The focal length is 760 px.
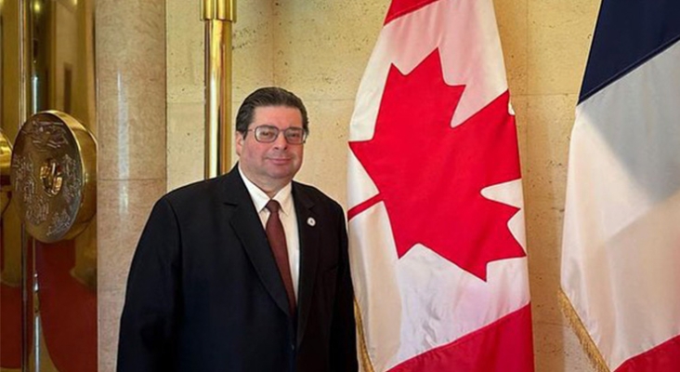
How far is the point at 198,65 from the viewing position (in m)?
2.98

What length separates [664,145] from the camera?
1912 mm

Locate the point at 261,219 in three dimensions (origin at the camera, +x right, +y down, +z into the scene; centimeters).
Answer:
(-20, 8, 192)

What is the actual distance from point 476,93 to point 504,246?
0.45m

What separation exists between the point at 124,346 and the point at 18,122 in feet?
6.05

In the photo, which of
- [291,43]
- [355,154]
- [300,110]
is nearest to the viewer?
[300,110]

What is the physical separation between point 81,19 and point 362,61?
119cm

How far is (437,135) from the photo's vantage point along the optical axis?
7.29 feet

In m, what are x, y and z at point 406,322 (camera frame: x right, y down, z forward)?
(0.20, 0.40, 2.25)

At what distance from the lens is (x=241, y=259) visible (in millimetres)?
1851

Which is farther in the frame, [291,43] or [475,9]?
[291,43]

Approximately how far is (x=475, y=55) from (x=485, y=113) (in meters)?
0.18

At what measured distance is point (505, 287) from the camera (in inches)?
84.4

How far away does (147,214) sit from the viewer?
2566 millimetres

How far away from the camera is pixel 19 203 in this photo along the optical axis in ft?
10.2

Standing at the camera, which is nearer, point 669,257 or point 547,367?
point 669,257

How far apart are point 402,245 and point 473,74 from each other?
21.2 inches

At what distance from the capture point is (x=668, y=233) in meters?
1.93

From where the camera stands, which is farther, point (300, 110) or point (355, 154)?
point (355, 154)

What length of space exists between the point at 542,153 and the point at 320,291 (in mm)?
926

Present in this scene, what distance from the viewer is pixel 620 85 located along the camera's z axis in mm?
2002

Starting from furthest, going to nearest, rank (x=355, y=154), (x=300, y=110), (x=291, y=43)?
(x=291, y=43)
(x=355, y=154)
(x=300, y=110)

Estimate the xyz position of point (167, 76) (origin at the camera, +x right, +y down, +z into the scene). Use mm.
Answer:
(-686, -434, 3035)
